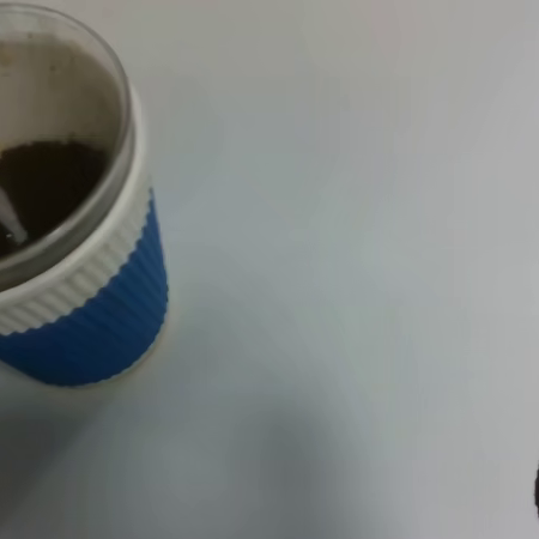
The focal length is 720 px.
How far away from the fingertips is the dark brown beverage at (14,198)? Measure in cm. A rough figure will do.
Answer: about 12 centimetres
